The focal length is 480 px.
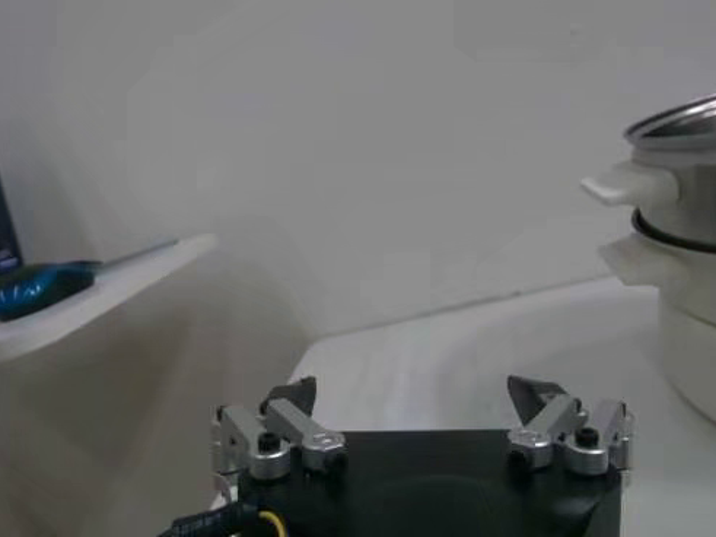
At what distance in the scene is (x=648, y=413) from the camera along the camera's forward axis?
373mm

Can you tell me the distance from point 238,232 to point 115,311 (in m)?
0.27

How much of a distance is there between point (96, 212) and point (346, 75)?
0.44 m

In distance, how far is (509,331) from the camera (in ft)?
1.92

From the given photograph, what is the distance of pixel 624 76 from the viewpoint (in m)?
0.58

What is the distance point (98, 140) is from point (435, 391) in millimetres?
610

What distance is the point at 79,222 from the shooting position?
77.9 centimetres

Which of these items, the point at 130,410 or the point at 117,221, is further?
the point at 130,410

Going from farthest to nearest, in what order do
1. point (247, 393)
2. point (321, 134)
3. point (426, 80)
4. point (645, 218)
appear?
point (247, 393) > point (321, 134) > point (426, 80) > point (645, 218)

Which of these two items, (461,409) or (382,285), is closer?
(461,409)

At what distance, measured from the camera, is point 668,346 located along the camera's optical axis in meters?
0.37

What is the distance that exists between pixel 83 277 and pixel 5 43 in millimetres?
475

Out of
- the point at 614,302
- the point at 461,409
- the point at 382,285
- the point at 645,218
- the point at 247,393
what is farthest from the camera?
the point at 247,393

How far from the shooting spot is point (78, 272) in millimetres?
469

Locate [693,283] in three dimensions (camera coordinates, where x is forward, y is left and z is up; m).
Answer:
(0.304, -0.224, -0.010)

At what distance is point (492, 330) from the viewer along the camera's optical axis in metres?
0.60

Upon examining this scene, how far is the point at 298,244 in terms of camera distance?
725mm

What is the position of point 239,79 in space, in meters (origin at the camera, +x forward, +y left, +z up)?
(0.670, 0.161, 0.259)

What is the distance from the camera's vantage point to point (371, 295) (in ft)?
2.39

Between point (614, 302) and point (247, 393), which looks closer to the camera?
point (614, 302)

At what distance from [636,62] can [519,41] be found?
147 mm

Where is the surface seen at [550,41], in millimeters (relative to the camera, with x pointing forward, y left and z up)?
(586, -242, 284)

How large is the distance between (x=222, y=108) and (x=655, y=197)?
1.878 ft
